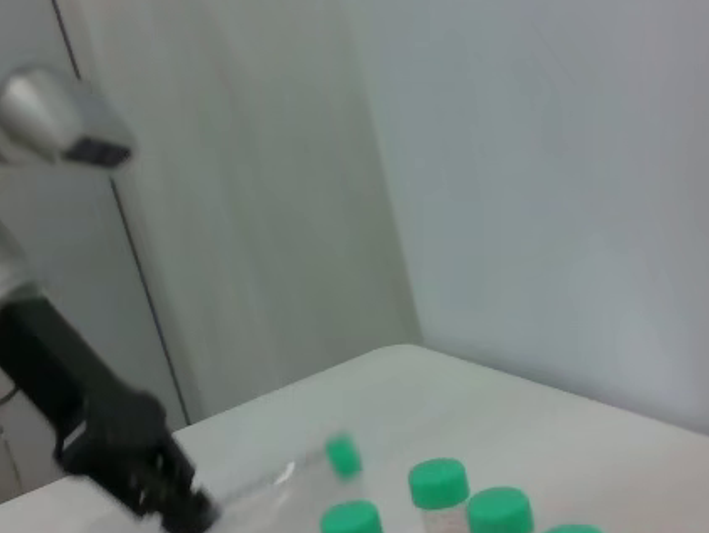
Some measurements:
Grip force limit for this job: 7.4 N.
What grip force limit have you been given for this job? 7.4 N
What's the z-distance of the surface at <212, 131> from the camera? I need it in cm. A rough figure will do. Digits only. 122
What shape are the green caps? Short, round cylinders
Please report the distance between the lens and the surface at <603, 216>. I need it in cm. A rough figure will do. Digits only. 61
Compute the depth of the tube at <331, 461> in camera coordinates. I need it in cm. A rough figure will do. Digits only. 67
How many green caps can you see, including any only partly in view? I can see five green caps.
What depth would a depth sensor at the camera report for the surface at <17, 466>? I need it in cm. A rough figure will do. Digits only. 154
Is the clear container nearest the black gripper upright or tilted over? It is tilted well over to one side.
